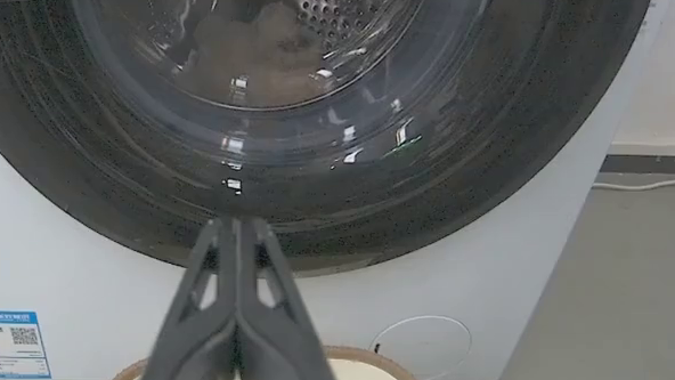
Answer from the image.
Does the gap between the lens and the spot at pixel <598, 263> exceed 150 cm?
No
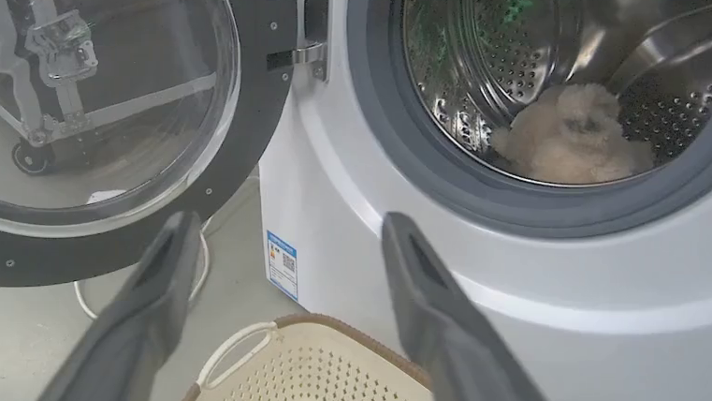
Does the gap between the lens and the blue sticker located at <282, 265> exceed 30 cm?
Yes
